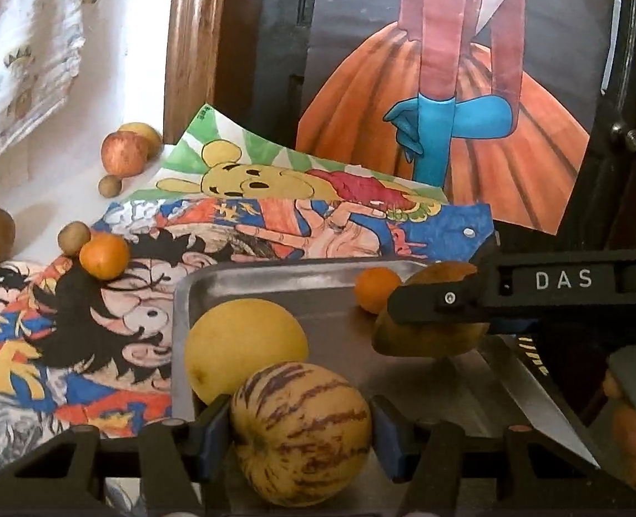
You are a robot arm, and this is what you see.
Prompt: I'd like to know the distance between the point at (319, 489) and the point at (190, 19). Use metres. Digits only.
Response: 0.584

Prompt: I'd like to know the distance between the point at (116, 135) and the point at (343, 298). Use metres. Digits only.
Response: 0.367

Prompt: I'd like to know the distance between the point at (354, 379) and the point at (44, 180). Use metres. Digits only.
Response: 0.417

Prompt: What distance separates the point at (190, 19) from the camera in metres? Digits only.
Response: 0.489

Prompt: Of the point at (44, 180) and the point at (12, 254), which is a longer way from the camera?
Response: point at (44, 180)

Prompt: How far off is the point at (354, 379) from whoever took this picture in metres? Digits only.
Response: 0.219

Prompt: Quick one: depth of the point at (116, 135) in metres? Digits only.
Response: 0.457

